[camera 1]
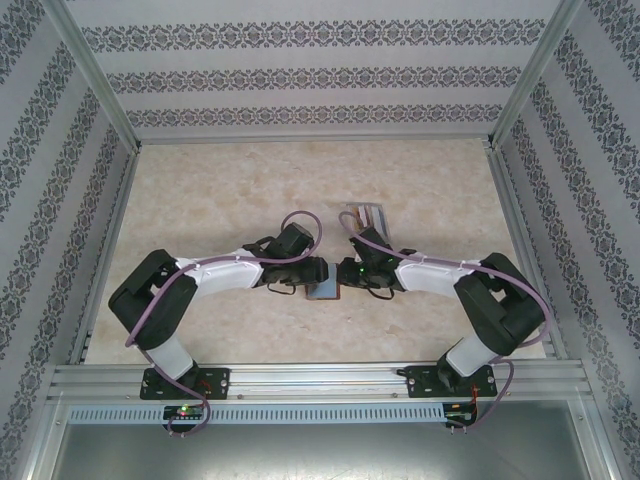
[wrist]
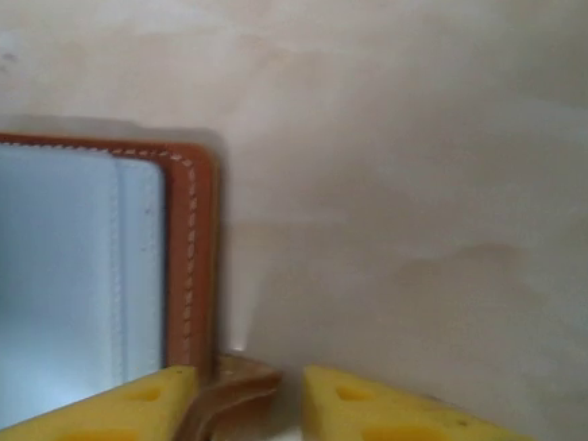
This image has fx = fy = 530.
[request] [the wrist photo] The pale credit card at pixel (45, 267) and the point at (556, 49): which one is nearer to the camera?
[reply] The point at (556, 49) is the nearer one.
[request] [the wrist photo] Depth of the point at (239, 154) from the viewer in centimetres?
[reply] It's about 9.6 cm away.
